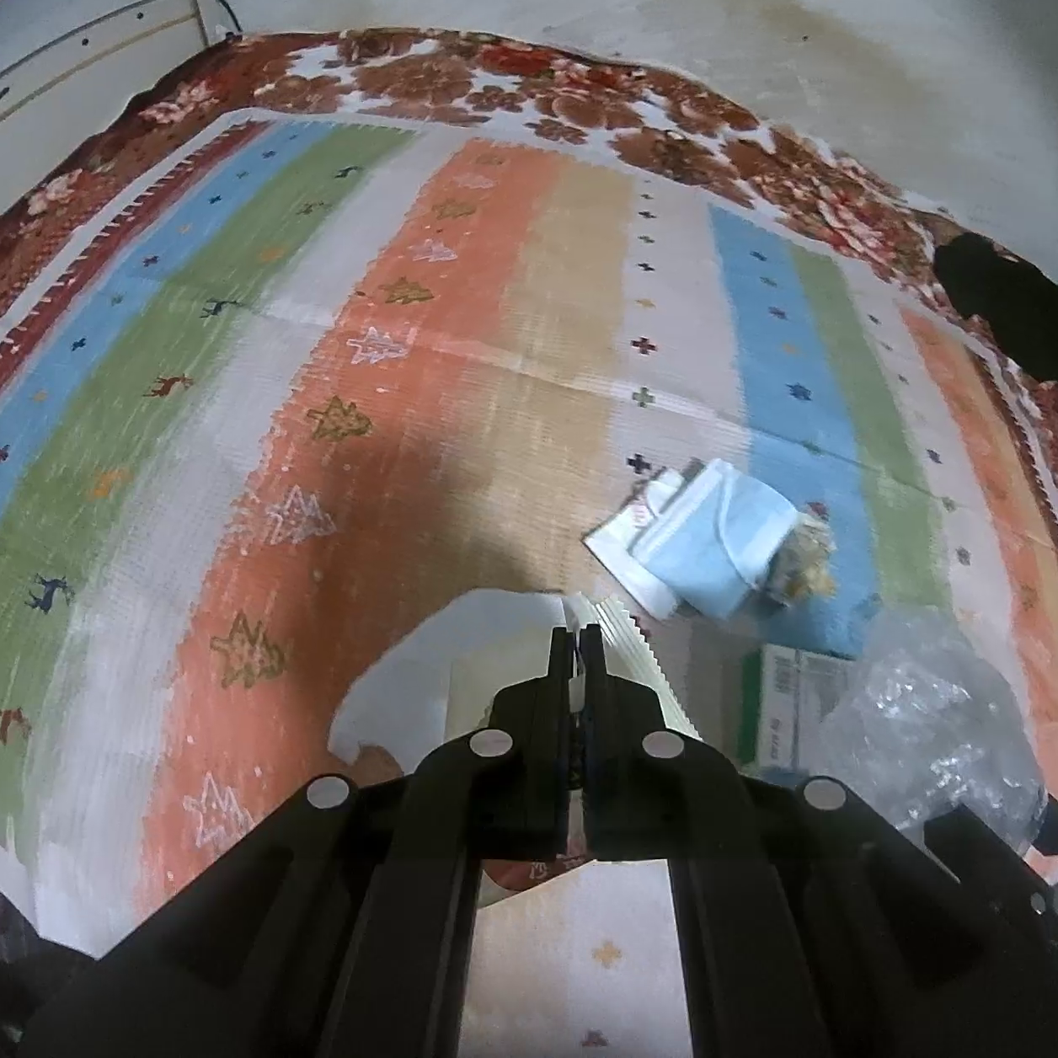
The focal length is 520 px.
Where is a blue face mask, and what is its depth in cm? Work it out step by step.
Pixel: (713, 542)
Edge pixels: (673, 499), (765, 574)
Apparent span = sqrt((765 - 673)^2 + (574 - 499)^2) = 119 px
Real span: about 7.1 cm
Depth = focal length * real span / apparent span = 520 * 7.1 / 119 = 31.0 cm
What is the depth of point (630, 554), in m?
0.30
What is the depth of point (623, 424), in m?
0.35
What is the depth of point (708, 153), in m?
0.65
